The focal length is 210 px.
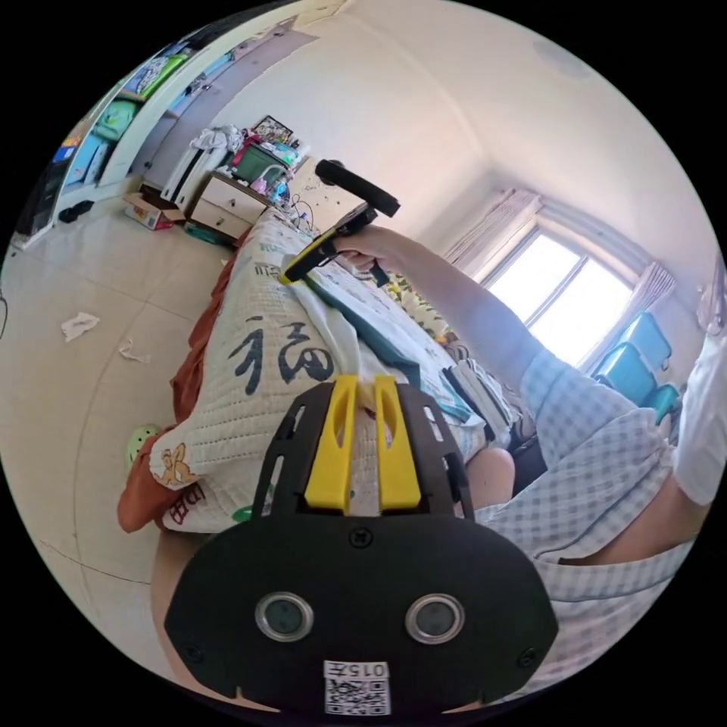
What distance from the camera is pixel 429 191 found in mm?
2163

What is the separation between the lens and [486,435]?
0.703 metres

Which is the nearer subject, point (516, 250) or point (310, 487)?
point (310, 487)

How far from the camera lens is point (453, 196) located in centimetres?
229.4

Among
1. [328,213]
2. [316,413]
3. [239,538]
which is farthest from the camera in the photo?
[328,213]

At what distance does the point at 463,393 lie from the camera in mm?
791

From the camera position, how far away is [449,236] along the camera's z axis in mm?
2617

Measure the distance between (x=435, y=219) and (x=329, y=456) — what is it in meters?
3.441

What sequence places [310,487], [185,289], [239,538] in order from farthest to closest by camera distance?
[185,289], [310,487], [239,538]

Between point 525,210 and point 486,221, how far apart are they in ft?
2.004

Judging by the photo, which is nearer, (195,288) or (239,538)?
(239,538)

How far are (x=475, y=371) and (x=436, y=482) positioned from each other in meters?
0.886

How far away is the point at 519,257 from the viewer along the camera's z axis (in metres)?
2.200

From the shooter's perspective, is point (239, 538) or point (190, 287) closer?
point (239, 538)

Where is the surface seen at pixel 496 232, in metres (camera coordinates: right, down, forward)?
(1.699, -1.807, 2.127)

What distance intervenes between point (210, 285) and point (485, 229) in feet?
10.368

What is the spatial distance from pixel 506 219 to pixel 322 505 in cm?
341.5

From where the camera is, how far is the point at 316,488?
63mm

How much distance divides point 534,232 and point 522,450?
2933 millimetres

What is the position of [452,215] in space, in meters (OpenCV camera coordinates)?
(1.283, -2.318, 2.536)

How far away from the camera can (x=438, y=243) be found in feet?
8.943

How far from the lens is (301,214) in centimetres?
156.1

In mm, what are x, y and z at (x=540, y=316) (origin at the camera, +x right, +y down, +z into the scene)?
(1994, -606, 1911)
